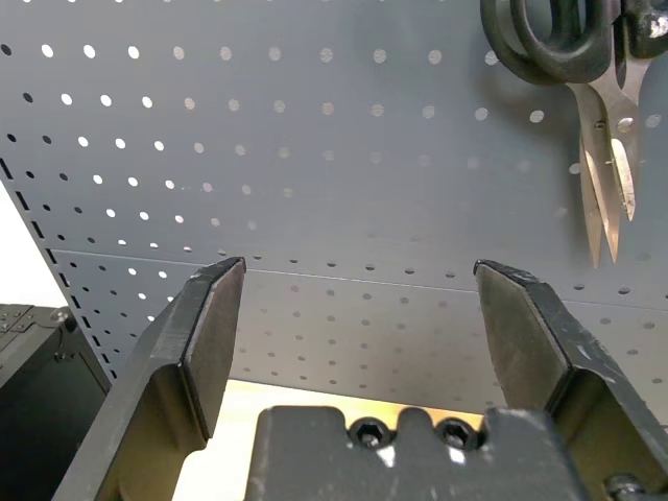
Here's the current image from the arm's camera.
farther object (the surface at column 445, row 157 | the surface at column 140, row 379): The surface at column 445, row 157
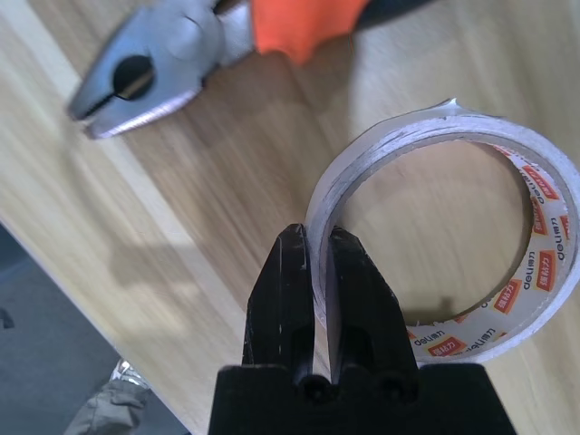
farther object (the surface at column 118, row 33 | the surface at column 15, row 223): The surface at column 15, row 223
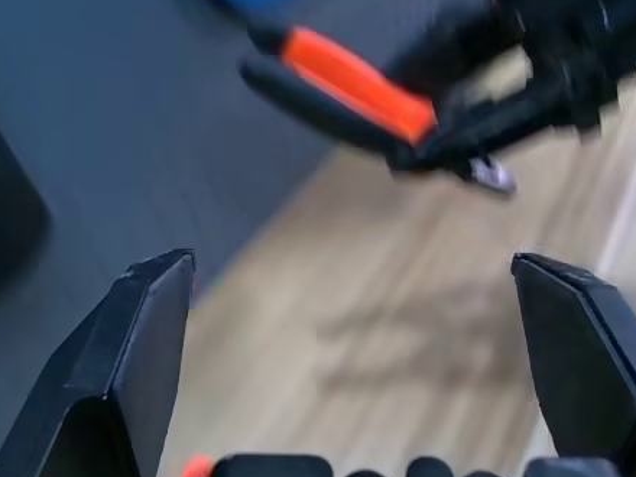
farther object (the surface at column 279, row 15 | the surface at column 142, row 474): The surface at column 279, row 15
